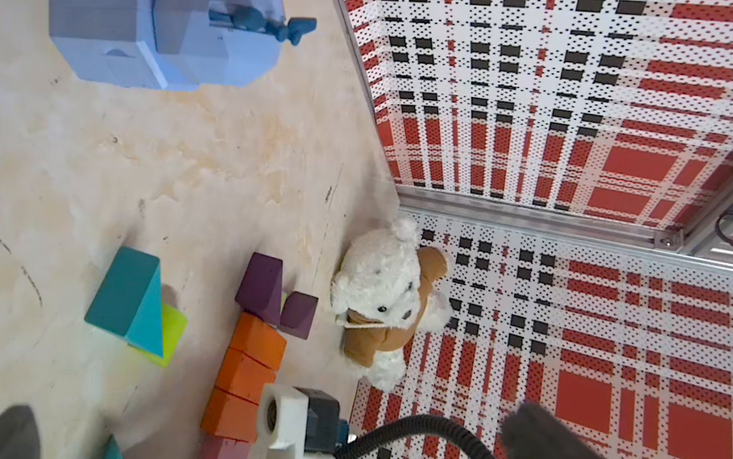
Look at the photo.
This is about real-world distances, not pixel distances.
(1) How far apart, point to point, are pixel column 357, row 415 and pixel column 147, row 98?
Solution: Approximately 76.0 cm.
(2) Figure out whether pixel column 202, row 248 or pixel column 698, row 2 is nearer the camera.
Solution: Pixel column 202, row 248.
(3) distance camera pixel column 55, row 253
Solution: Approximately 21.1 cm.
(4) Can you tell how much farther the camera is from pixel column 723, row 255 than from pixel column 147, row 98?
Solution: Approximately 63.0 cm.
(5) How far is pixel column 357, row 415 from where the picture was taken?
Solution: Approximately 90.7 cm.
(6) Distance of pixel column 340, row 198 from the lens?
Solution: Approximately 61.6 cm.
